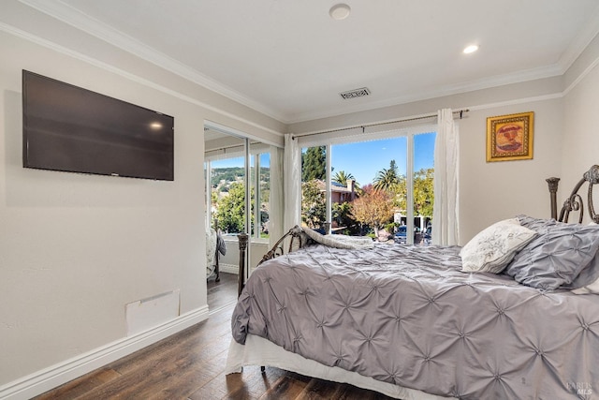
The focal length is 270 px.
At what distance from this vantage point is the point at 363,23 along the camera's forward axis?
2.07 m

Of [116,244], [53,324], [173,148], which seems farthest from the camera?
[173,148]

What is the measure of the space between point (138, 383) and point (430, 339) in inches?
75.5

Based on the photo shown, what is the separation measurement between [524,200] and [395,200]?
1373 mm

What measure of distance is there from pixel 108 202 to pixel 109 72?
105 centimetres

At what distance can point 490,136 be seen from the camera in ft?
9.98

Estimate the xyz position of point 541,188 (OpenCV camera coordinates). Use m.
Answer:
(2.58, -0.12, 2.84)

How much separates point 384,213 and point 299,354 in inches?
101

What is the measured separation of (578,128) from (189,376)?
3.85 m

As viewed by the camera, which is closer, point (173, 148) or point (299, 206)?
point (173, 148)

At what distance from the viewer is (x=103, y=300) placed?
2.09 metres

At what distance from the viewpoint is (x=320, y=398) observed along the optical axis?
5.42 ft

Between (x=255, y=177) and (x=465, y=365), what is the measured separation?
139 inches

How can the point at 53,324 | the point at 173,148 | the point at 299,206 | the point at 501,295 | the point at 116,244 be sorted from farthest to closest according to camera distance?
the point at 299,206
the point at 173,148
the point at 116,244
the point at 53,324
the point at 501,295

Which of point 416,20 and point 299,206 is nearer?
point 416,20

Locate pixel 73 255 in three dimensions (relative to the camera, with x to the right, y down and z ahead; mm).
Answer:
(-1641, 401, 1936)

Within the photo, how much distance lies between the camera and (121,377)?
6.26 feet

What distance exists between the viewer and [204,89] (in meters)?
2.96

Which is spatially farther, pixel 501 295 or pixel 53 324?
pixel 53 324

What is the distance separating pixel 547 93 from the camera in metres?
2.79

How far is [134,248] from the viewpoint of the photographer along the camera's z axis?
2.30 m

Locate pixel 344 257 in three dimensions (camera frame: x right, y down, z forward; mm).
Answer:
(363, 457, 2133)

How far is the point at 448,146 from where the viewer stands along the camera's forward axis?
10.3 feet
